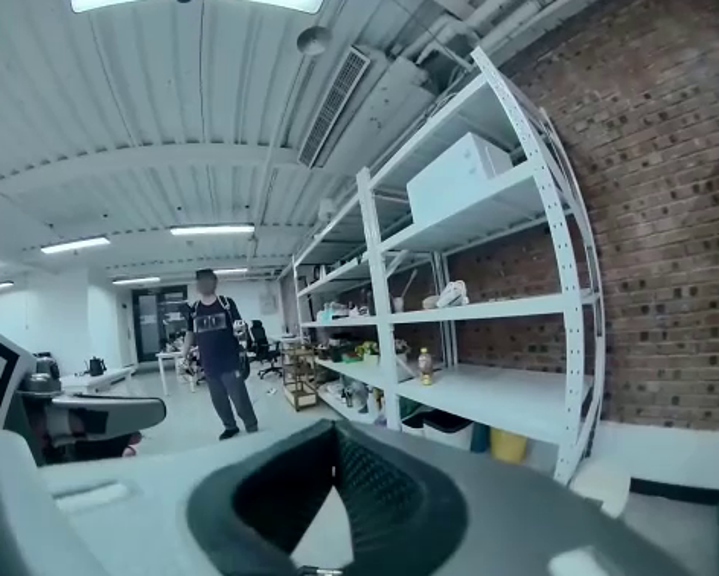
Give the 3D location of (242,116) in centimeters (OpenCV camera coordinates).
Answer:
(-98.2, -153.1, 162.3)

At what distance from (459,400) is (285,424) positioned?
184.4cm

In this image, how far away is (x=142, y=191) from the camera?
2029 mm

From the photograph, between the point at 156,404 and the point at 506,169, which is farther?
the point at 506,169

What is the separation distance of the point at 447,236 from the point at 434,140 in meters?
0.500

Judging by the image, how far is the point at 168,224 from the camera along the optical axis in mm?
2958

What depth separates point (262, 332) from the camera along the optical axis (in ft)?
14.431

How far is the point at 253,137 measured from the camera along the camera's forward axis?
191.0 centimetres

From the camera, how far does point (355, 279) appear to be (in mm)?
2403

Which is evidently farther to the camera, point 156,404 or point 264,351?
point 264,351

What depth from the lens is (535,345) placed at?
114.7cm

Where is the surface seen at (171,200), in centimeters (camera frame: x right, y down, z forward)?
(-247.3, -122.4, 241.3)

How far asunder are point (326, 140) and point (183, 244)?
3.709 metres

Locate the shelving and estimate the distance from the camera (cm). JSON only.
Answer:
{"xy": [457, 299], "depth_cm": 99.8}

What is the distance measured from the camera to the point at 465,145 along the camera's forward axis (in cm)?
82.1

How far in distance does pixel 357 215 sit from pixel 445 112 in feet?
3.514

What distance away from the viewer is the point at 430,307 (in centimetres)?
110.4

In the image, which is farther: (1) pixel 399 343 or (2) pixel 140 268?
(2) pixel 140 268
